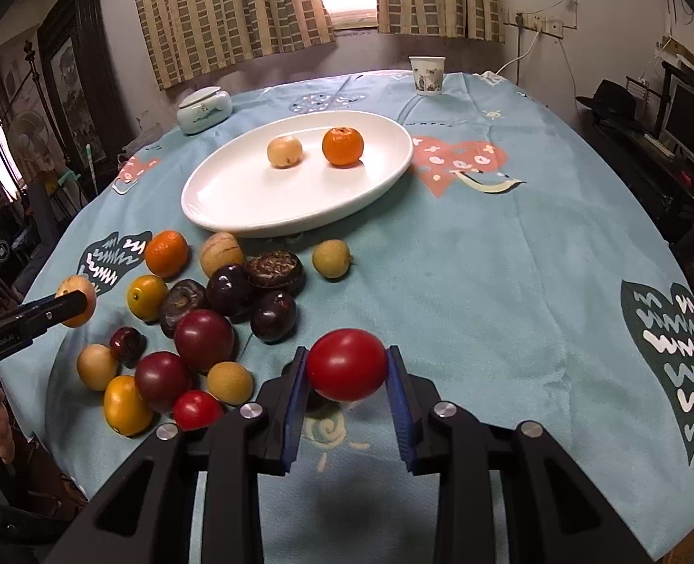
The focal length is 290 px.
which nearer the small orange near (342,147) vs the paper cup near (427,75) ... The small orange
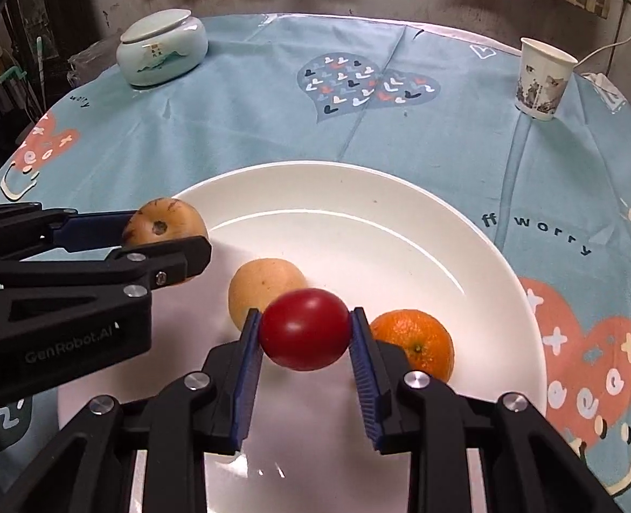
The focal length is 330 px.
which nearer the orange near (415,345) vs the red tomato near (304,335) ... The red tomato
